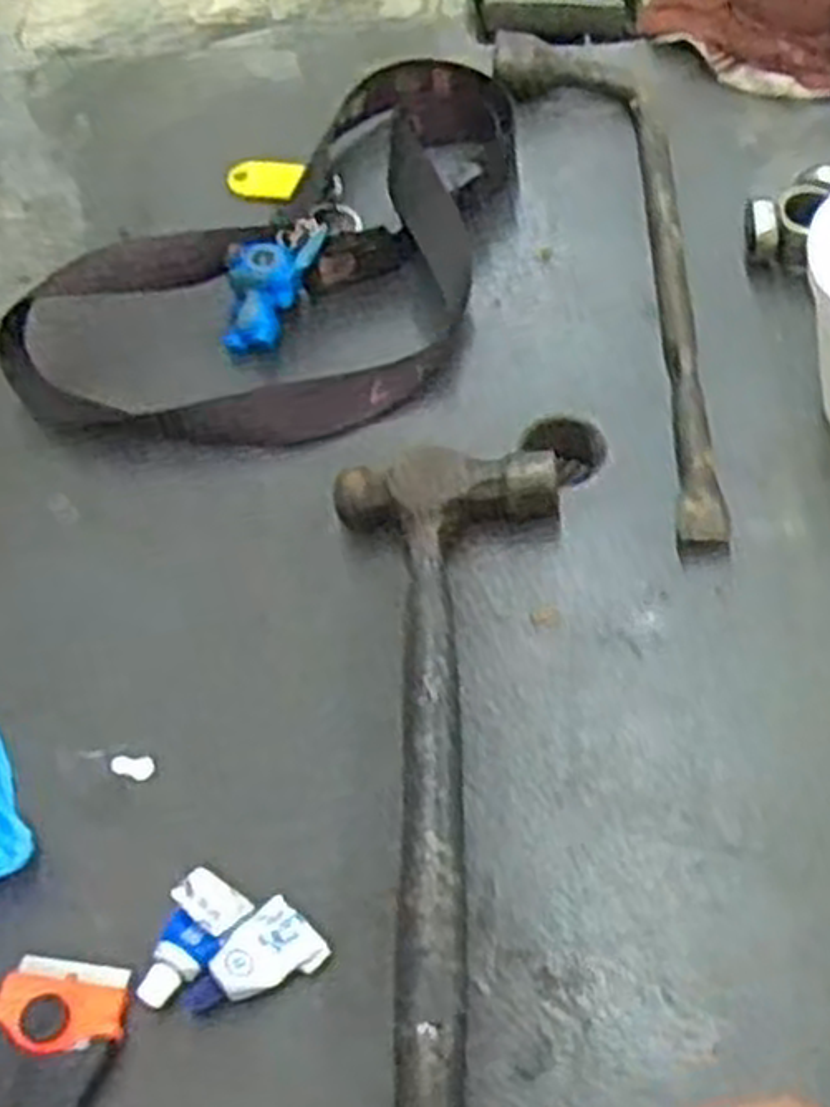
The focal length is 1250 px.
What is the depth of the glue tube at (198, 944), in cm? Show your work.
Edge pixels: (230, 884), (136, 998)
True size parallel to the image plane ≈ 5.0 cm
Apparent size = √((230 − 136)² + (998 − 884)²) = 148 px
Distance = focal length × true size ÷ apparent size = 1250 × 5.0 ÷ 148 = 42.2 cm
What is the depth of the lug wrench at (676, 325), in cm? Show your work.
Edge pixels: (523, 35), (725, 547)
True size parallel to the image plane ≈ 24.3 cm
Apparent size = √((725 − 523)² + (547 − 35)²) = 550 px
Distance = focal length × true size ÷ apparent size = 1250 × 24.3 ÷ 550 = 55.2 cm
